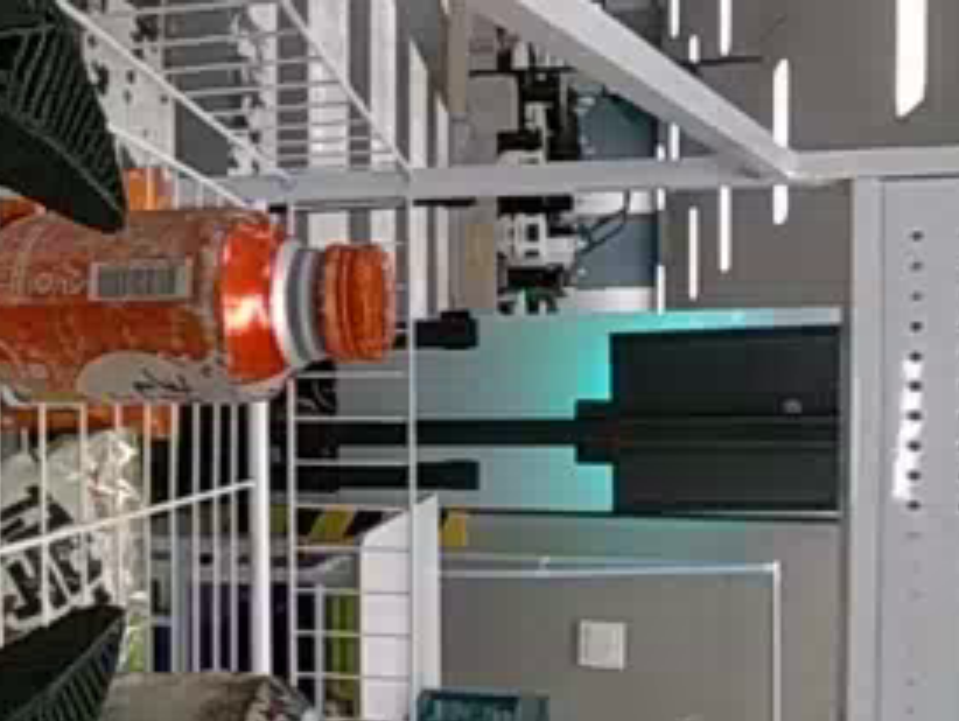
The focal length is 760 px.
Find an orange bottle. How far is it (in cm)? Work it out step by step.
Pixel: (180, 309)
Endpoints: (185, 211), (185, 400)
Size in the image = 400 − 211 = 189 px
Real size ≈ 5.9 cm
Depth = focal length × real size ÷ size in the image = 760 × 5.9 ÷ 189 = 23.7 cm
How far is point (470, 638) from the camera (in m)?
2.111
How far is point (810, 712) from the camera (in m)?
1.928
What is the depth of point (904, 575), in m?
0.404
